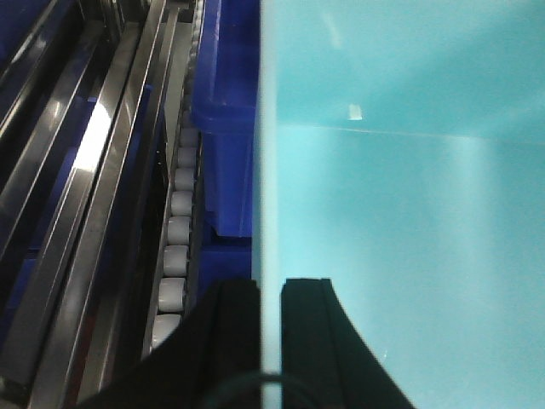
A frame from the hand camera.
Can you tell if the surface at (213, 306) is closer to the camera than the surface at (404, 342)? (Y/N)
Y.

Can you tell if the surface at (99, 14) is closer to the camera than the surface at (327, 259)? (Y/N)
N.

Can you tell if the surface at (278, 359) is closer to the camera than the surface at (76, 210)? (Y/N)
Y.

